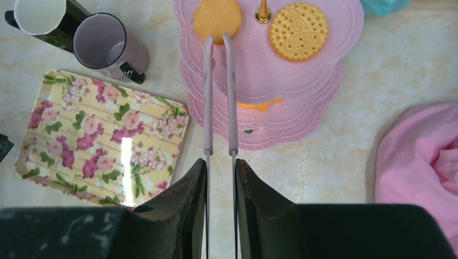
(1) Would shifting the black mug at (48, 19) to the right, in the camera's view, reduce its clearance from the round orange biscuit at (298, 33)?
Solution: Yes.
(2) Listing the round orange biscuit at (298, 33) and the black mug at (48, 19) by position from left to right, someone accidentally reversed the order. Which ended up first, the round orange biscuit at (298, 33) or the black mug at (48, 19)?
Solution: The round orange biscuit.
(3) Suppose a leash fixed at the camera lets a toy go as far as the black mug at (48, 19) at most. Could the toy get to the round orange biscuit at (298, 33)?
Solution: Yes.
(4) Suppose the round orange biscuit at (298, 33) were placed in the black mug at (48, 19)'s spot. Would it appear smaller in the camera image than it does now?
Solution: Yes.
